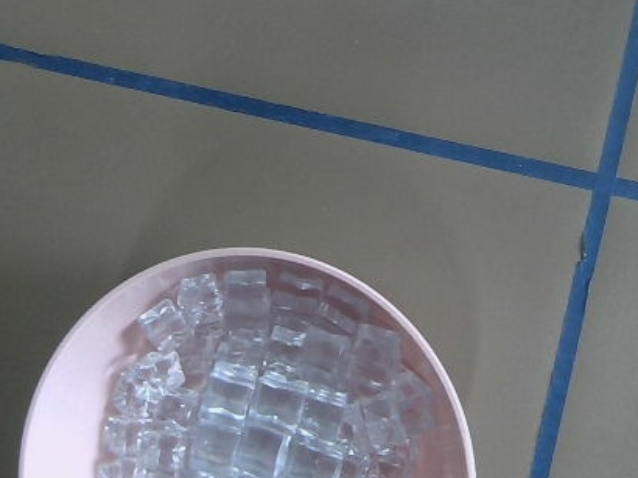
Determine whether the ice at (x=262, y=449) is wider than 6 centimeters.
no

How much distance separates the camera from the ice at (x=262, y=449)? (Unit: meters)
0.351 meters

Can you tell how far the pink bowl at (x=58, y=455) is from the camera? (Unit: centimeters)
34.3 centimeters

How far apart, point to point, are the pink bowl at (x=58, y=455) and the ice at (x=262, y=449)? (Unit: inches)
3.8 inches

